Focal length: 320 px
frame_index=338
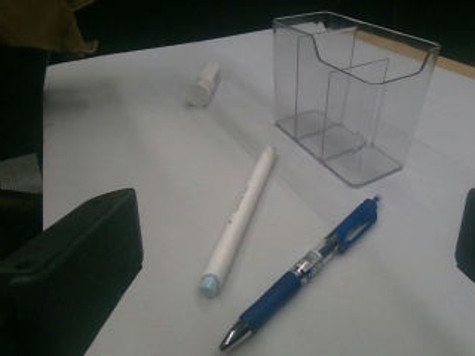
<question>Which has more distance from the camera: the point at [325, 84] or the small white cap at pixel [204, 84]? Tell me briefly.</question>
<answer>Looks like the small white cap at pixel [204, 84].</answer>
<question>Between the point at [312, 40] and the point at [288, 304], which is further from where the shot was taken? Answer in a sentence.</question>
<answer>The more distant is the point at [312, 40].</answer>
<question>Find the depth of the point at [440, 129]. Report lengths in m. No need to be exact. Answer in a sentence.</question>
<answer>It's 0.31 m away.</answer>
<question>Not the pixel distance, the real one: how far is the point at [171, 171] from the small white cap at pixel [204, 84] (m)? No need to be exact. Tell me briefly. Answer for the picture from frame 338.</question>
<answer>Somewhere around 0.14 m.</answer>
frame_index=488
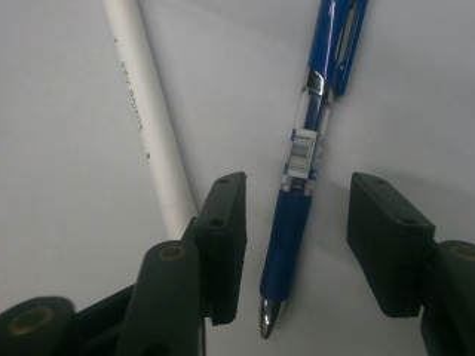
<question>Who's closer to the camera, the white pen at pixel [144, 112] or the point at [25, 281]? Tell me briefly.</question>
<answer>Looks like the white pen at pixel [144, 112].</answer>
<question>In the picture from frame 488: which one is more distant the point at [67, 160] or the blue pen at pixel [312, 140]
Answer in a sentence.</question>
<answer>The point at [67, 160] is the farther one.</answer>
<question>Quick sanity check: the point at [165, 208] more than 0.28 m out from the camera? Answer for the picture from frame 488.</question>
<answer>No.</answer>
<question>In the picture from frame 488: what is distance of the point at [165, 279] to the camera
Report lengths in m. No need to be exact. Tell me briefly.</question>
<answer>Depth: 0.06 m.</answer>
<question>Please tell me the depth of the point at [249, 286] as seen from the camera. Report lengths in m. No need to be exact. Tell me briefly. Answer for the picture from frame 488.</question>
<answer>Roughly 0.12 m.</answer>
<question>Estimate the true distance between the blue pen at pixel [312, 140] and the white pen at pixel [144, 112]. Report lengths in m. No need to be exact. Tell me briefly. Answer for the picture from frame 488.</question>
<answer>Around 0.06 m.</answer>
